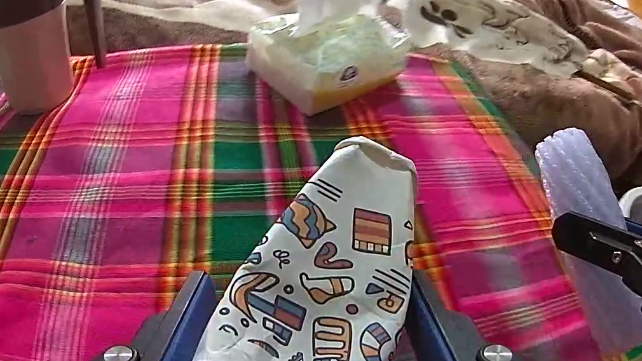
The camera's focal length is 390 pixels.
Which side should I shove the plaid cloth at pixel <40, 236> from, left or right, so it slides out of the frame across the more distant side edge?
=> Left
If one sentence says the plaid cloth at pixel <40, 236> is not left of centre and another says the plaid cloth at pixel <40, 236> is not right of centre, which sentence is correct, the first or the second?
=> The second
